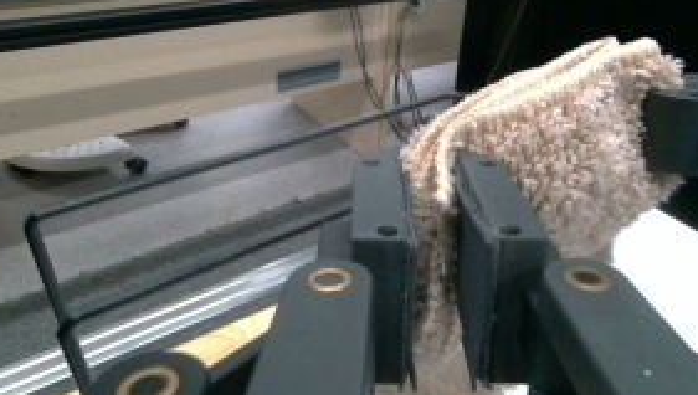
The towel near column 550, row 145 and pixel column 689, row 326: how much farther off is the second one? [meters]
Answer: I'd say 0.37 m.
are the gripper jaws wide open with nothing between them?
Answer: no
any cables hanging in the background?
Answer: yes
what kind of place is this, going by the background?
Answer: indoors, looks like an office or lab
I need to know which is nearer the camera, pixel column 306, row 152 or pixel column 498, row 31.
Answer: Pixel column 498, row 31, I think.
